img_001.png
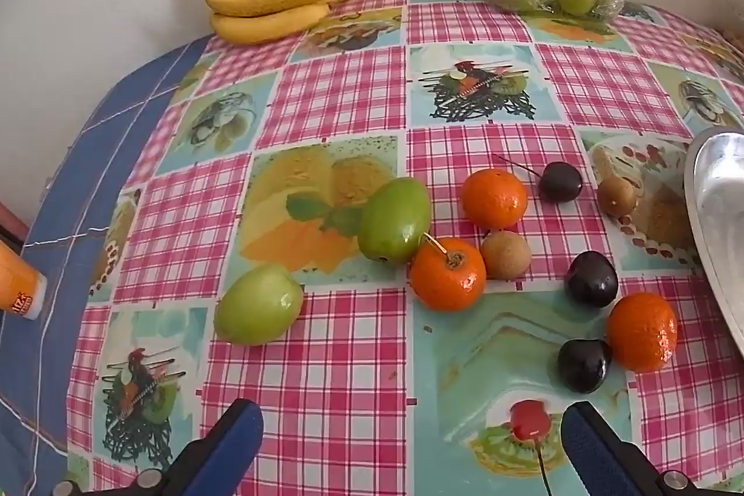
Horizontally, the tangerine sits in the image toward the right.
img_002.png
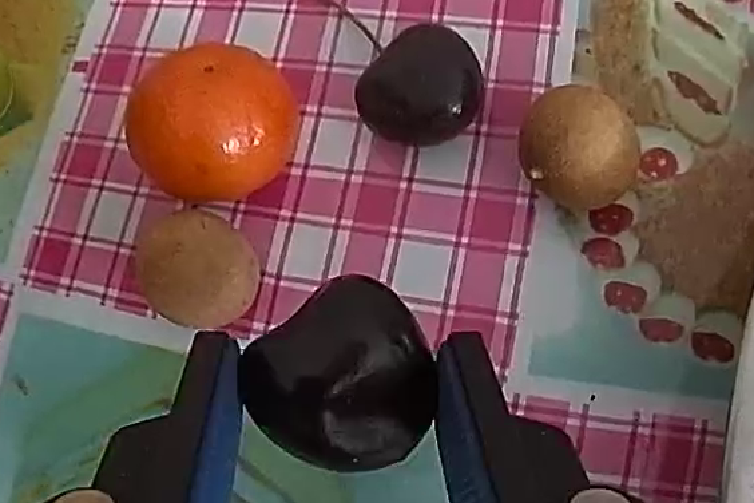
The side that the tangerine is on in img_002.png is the left.
